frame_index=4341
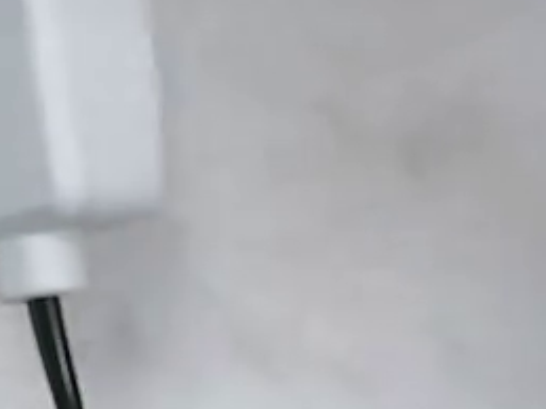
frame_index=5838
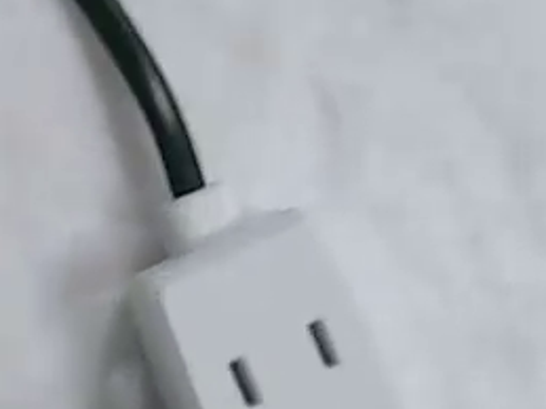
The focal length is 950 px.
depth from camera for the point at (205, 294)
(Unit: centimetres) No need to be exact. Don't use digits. Twelve centimetres
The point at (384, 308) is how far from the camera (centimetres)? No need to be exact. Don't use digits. Fifteen centimetres
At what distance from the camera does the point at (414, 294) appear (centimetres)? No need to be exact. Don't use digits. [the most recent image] Fifteen centimetres
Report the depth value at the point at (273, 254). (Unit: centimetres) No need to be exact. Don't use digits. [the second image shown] Thirteen centimetres
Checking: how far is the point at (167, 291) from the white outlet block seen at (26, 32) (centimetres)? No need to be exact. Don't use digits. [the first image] Eight centimetres
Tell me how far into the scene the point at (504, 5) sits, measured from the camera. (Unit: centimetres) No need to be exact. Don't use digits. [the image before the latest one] Seventeen centimetres
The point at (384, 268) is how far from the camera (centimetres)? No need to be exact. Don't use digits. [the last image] Fifteen centimetres
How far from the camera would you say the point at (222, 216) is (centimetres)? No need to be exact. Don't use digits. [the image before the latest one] Seventeen centimetres
